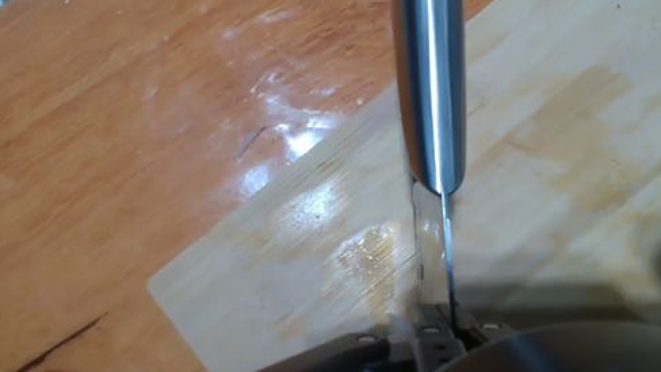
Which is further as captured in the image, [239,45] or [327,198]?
[239,45]

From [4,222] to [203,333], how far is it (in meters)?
0.121

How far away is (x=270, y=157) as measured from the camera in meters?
0.310

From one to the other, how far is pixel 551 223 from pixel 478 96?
2.67 inches

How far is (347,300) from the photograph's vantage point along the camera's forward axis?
0.940 ft

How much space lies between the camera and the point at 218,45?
0.315 metres

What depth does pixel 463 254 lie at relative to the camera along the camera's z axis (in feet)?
0.932

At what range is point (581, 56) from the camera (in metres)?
0.286

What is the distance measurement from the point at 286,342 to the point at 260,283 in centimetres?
3.0

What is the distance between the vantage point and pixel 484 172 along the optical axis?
0.936 feet

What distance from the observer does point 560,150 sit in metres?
0.284

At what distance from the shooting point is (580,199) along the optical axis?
0.282 metres

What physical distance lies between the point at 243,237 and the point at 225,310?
0.035 m

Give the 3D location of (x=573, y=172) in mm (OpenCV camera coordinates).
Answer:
(112, -6, 283)

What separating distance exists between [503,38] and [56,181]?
23.3 cm

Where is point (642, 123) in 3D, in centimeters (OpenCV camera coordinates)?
(14.4, -2.9, 28.2)

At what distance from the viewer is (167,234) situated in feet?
1.017

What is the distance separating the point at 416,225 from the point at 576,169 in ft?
0.255

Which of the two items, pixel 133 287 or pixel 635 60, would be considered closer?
pixel 635 60

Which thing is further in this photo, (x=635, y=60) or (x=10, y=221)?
(x=10, y=221)

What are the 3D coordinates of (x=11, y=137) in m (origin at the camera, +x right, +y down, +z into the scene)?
(-0.164, -0.025, 0.318)
